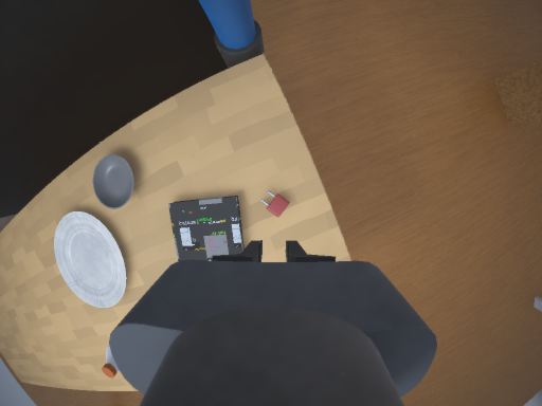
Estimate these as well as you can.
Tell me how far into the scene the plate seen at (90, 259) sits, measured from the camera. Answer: 48.4 centimeters.
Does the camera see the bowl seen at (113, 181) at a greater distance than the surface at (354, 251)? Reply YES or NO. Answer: NO.
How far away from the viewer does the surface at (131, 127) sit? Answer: 44.3 centimeters.
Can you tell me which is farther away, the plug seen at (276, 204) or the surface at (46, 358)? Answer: The surface at (46, 358).
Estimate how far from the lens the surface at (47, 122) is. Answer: 52.1 centimeters.
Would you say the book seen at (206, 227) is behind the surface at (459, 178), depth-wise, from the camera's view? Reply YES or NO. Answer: NO.
